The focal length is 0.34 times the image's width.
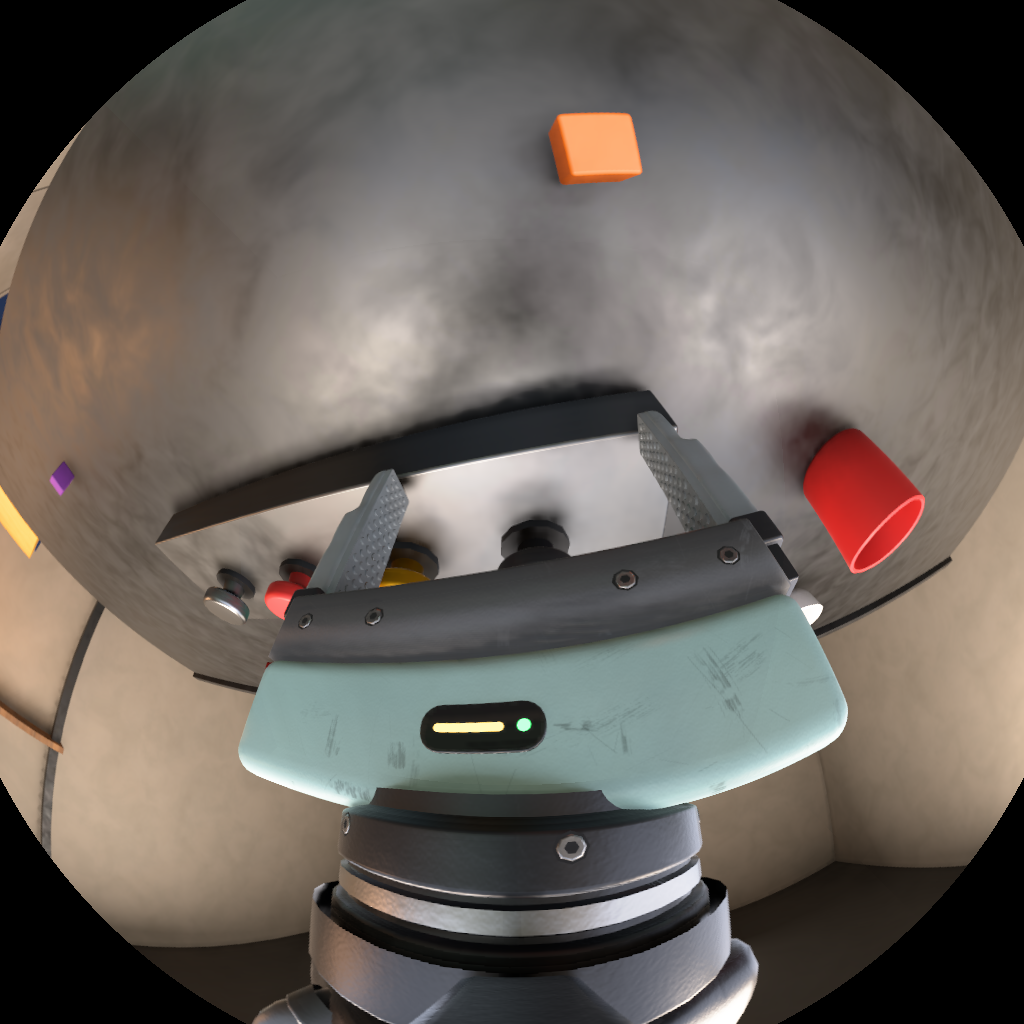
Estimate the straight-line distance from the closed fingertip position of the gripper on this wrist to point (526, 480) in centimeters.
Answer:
1.9

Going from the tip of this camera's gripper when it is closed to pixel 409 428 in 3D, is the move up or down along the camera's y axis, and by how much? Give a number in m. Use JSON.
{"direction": "up", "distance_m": 0.024}

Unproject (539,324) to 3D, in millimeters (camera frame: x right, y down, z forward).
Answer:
(13, -90, 150)

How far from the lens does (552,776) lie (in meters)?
0.036

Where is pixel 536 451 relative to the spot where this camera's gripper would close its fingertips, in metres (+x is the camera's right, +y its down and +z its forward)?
(0.010, -0.004, 0.005)

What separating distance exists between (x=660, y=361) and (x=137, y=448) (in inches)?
15.95

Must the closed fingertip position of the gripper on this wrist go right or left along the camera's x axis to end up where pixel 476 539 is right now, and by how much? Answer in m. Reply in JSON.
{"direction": "left", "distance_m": 0.022}

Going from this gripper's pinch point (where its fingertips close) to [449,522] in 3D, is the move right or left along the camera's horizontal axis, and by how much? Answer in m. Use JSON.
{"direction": "left", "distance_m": 0.035}

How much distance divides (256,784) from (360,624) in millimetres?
3411

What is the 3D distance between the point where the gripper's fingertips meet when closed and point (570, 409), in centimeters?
4.6

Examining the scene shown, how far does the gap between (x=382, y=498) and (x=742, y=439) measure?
22.2 cm

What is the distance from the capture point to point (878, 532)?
0.585 feet

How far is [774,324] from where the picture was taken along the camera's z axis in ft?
0.453

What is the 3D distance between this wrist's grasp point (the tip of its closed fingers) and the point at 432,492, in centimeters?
4.8

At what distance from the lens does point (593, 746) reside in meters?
0.038

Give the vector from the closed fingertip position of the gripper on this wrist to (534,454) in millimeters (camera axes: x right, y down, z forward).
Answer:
(9, -3, 6)

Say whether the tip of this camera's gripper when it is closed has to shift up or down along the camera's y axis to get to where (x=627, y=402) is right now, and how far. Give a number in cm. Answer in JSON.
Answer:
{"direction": "up", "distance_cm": 3.3}

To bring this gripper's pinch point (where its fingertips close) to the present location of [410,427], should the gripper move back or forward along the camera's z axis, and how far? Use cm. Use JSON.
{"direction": "forward", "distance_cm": 3.8}

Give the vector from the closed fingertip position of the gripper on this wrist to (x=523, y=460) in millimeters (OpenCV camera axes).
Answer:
(4, 0, 8)

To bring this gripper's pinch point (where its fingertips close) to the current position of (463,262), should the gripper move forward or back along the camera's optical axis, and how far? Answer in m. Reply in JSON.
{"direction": "back", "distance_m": 0.024}
